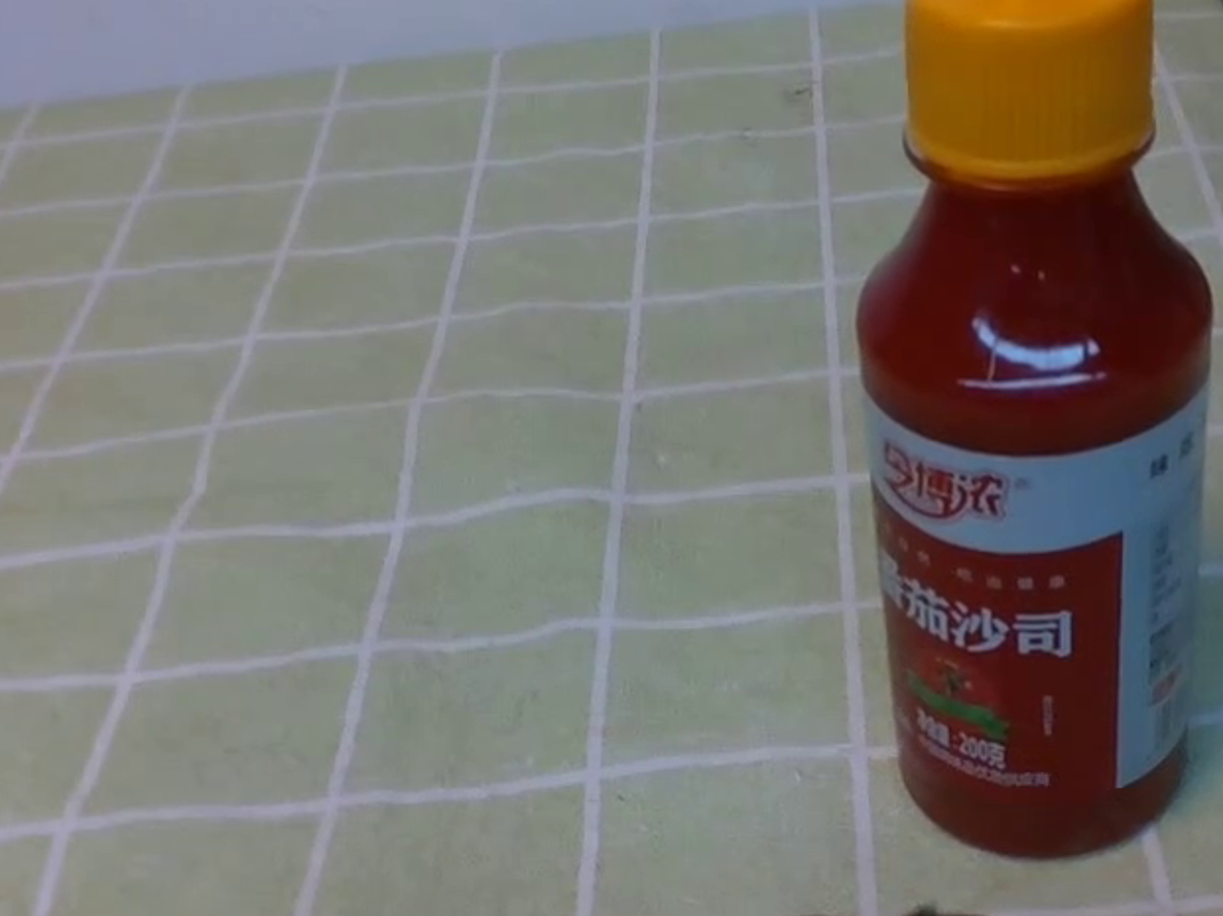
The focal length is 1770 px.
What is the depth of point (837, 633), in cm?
33.9
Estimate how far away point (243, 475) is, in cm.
39.6
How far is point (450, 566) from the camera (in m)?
0.366
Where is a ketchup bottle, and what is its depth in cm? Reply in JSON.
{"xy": [1036, 314], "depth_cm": 23.2}
